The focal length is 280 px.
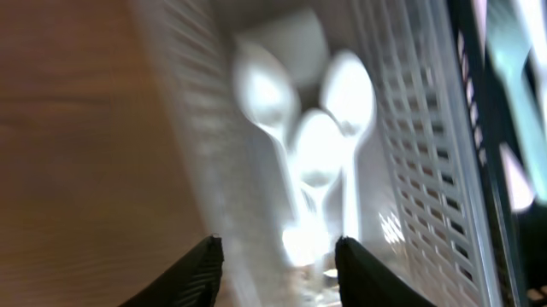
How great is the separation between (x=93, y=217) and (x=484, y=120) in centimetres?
28.7

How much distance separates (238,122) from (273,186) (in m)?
0.059

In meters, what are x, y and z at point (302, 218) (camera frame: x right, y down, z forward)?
(0.022, 0.054, 0.229)

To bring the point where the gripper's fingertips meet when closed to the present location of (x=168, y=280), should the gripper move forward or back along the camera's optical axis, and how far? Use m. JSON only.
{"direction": "back", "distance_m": 0.032}

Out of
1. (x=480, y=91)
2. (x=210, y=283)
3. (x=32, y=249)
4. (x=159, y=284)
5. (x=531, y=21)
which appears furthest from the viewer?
(x=32, y=249)

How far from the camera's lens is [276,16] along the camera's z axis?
206 mm

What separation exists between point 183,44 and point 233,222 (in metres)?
0.148

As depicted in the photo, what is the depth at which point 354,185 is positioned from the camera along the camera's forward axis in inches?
8.76

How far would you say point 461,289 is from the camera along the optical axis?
15.9 cm

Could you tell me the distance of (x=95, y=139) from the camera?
0.746 ft

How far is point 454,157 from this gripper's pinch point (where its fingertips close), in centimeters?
10.1

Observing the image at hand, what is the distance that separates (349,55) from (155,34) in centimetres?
14.9

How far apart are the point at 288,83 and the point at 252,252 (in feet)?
0.470

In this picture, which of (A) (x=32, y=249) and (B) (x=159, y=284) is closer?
(B) (x=159, y=284)

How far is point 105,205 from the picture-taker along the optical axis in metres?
0.236

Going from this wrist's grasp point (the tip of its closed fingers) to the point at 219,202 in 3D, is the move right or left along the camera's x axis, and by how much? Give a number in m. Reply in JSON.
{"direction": "left", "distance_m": 0.046}

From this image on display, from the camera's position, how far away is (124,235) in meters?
0.239

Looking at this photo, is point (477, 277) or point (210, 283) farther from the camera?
point (477, 277)

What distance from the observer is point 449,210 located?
150mm

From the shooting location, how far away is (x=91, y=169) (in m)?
0.231

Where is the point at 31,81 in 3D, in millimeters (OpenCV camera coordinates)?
(-198, -59, 222)

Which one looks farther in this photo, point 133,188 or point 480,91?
point 133,188

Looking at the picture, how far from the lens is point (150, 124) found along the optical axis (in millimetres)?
224

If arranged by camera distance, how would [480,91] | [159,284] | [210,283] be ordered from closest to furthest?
[159,284] < [210,283] < [480,91]

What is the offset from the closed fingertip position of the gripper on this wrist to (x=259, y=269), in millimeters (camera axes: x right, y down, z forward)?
(-13, 66, 143)

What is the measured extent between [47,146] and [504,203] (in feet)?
1.049

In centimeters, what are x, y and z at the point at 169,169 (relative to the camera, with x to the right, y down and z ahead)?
(-8.7, 1.3, 22.9)
